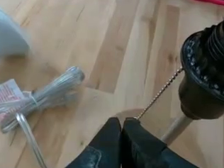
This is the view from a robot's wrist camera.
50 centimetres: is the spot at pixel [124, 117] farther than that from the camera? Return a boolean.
False

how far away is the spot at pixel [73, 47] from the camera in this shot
Roughly 40.2 centimetres.

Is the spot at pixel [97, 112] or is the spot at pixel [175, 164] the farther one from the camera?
The spot at pixel [97, 112].

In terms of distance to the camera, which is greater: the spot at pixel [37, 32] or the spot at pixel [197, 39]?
The spot at pixel [37, 32].

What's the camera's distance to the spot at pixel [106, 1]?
Roughly 49.3 centimetres.

